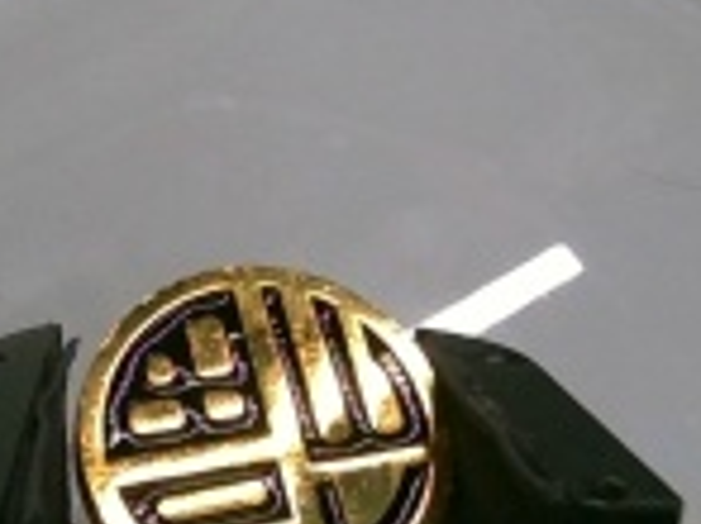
Input: Please tell me the depth of the round gold knob at (x=259, y=445) as seen from the camera. Answer in a sentence.
Output: It's about 9.0 cm away.
Input: What distance separates point (x=321, y=116) from the camera? Tell me briefly.
Output: Roughly 15.8 cm from the viewpoint.
Input: In the actual world, point (x=283, y=211) is how far from the round gold knob at (x=259, y=445)? Tell me briefly.
Output: About 6.2 cm apart.
Input: Please report the distance between the lens and point (x=407, y=378). Tell me briefly.
Output: Maybe 9.5 cm.
Input: Give me the range from the camera to point (x=689, y=154). Tell me briefly.
Output: 16.8 cm.
Input: Compute the norm of the vector from point (x=407, y=378) to point (x=250, y=416). Tell me briefly.
Output: Somewhere around 1.5 cm.
